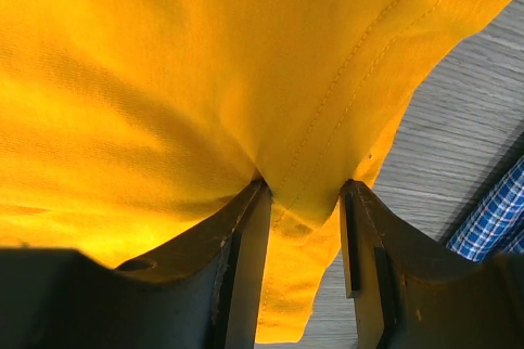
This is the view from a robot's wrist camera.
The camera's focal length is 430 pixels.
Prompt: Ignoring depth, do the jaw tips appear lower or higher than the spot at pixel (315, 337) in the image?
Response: higher

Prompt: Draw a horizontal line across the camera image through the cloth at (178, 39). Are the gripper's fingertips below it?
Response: yes

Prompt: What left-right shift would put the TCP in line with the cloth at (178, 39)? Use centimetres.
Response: 3.1 cm left

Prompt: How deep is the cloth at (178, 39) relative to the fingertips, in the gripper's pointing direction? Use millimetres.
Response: approx. 5 mm

